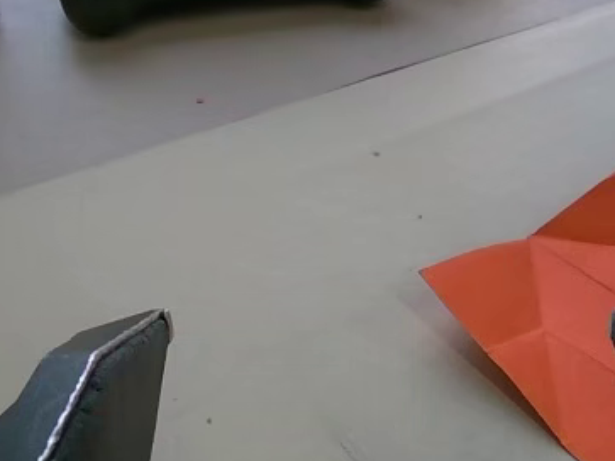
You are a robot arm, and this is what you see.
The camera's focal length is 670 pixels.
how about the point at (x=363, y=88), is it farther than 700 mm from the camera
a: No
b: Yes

a

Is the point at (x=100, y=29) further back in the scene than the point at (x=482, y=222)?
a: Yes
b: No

a

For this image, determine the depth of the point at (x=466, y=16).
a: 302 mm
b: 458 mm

b

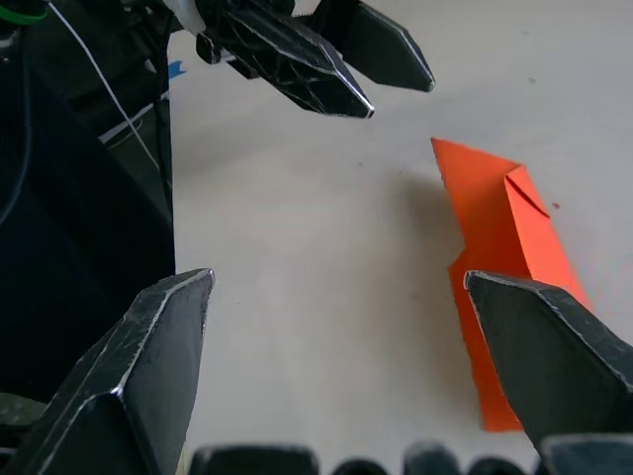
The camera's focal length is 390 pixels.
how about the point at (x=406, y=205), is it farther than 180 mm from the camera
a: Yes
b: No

a

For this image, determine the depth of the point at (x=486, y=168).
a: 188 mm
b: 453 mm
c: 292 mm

a

